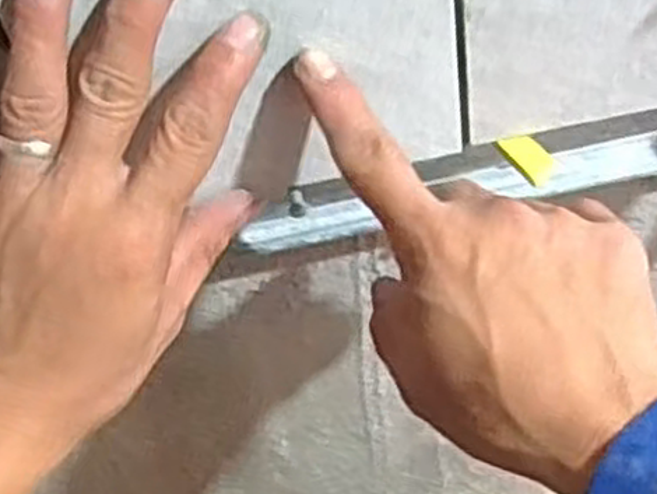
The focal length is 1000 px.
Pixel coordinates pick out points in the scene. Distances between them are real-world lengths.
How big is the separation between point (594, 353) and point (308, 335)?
0.793ft

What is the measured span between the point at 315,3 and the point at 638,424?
0.17m

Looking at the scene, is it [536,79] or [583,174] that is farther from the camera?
[583,174]

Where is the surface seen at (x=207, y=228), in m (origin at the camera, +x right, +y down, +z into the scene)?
(-0.045, -0.007, 0.379)

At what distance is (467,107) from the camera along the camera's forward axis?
383mm

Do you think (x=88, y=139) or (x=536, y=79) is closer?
(x=88, y=139)

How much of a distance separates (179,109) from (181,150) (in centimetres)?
1.3

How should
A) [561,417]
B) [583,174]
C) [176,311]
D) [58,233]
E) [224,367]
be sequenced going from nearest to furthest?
1. [561,417]
2. [58,233]
3. [176,311]
4. [583,174]
5. [224,367]

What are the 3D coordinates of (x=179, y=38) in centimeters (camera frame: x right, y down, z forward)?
(-5.0, -7.0, 33.8)

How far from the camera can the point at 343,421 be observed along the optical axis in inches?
23.37

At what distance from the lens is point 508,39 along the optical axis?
362mm

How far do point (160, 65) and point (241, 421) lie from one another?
0.933 feet

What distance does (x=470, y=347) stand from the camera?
31.1 centimetres

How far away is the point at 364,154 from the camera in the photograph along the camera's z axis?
0.34 m

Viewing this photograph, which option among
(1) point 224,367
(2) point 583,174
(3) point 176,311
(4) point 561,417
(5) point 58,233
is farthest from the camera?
(1) point 224,367

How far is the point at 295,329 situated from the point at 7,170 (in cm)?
22.1

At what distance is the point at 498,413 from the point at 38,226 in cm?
15.5

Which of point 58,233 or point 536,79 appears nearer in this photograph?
point 58,233

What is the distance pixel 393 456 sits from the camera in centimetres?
63.2

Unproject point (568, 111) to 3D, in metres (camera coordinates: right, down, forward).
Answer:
(0.096, -0.054, 0.395)

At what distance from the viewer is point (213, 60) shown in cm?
33.0

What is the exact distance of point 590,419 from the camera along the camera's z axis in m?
0.29

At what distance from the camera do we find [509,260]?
31.7 centimetres
